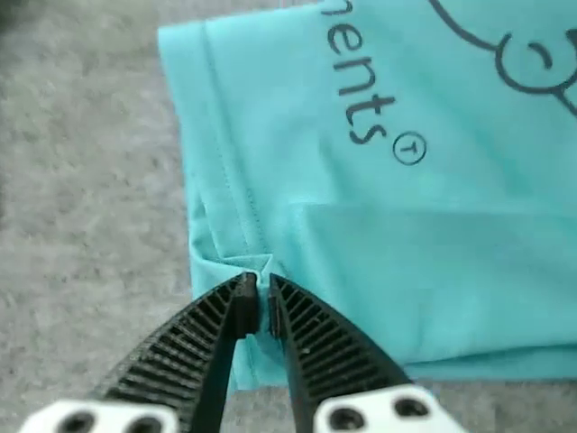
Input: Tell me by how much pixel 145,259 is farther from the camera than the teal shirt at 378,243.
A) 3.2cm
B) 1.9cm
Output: A
